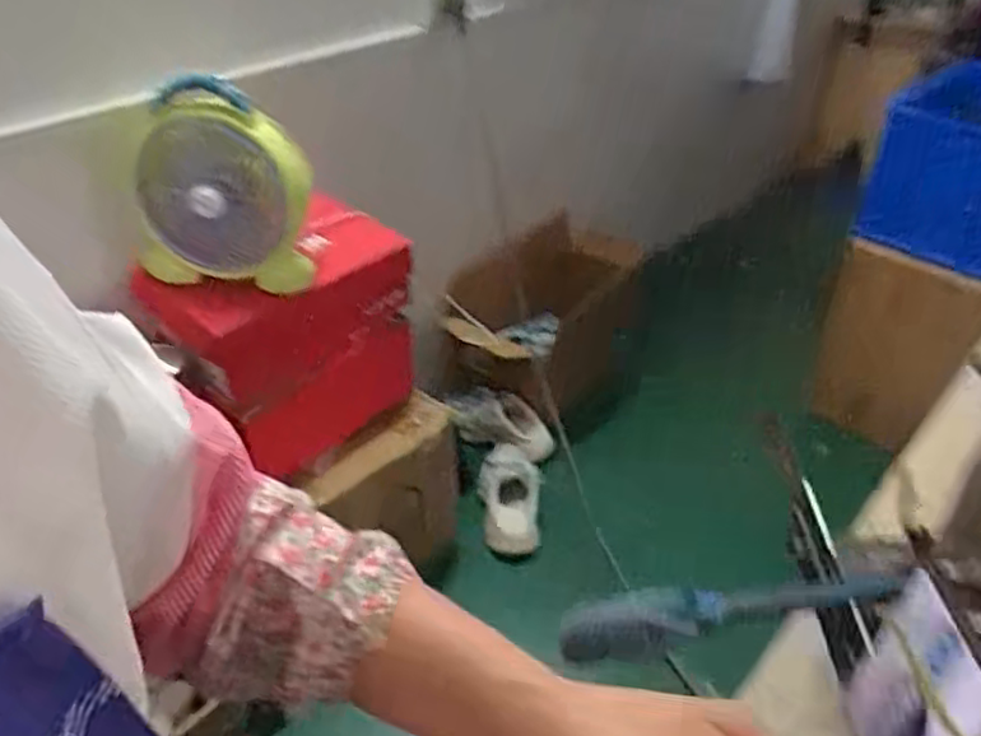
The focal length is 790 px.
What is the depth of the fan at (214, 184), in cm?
97.5
